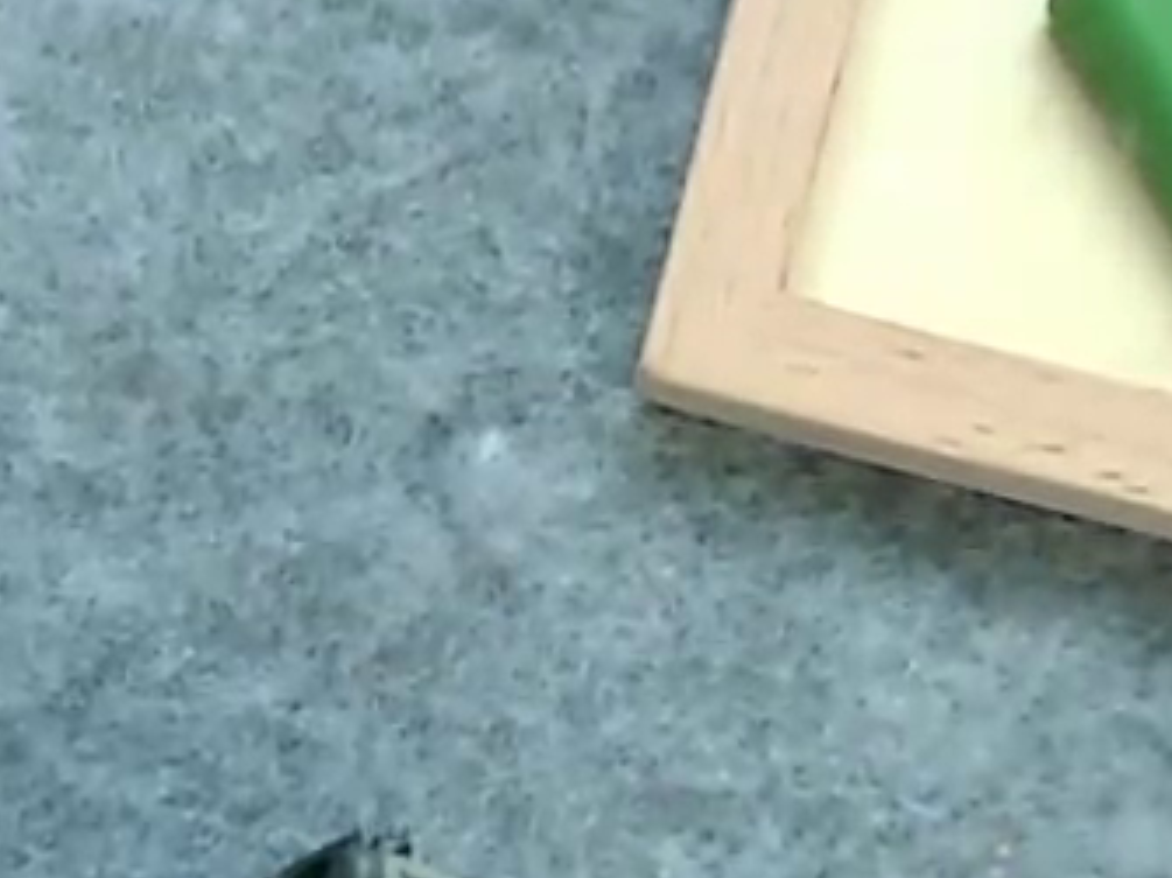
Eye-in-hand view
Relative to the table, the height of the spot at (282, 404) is 0.0 centimeters.
